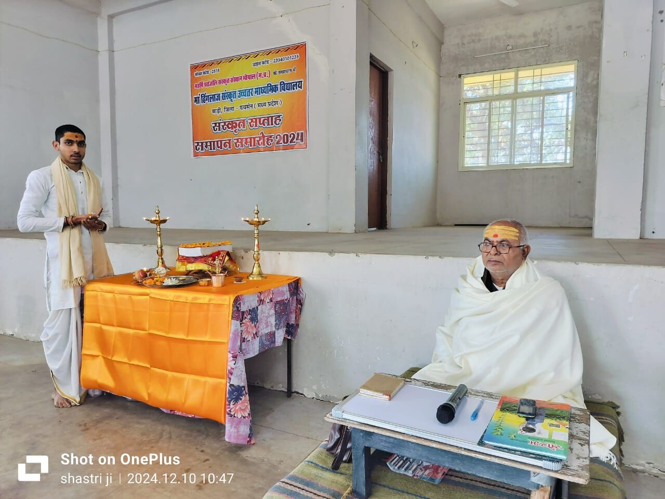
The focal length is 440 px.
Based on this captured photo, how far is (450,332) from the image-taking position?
2.05m

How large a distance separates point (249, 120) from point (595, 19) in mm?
5958

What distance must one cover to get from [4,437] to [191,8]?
5798mm

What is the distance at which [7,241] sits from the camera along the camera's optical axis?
4234 millimetres

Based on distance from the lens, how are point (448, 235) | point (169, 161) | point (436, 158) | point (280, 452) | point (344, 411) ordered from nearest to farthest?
1. point (344, 411)
2. point (280, 452)
3. point (448, 235)
4. point (169, 161)
5. point (436, 158)

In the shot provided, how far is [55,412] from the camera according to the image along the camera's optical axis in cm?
264

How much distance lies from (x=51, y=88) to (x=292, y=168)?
3.72 meters

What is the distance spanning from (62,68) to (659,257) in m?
7.41

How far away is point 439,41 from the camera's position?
324 inches

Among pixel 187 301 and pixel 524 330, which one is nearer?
pixel 524 330

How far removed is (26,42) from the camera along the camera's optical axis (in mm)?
5906

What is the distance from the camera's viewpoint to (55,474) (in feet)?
6.60

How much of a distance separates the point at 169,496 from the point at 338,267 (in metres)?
1.48

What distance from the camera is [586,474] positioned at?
3.52ft

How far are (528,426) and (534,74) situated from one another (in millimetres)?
8068

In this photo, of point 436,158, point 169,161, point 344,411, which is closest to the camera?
point 344,411

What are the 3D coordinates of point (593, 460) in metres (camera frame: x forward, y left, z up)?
(1.56, -0.93, -0.75)

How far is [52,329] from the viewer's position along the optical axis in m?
2.72

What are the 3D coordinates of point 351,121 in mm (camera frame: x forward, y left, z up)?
(5129, -221, 1493)

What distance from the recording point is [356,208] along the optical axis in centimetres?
527

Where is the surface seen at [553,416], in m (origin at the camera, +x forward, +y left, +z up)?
(1.29, -0.65, -0.49)

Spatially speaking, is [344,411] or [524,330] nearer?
[344,411]

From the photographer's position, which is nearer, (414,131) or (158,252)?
(158,252)
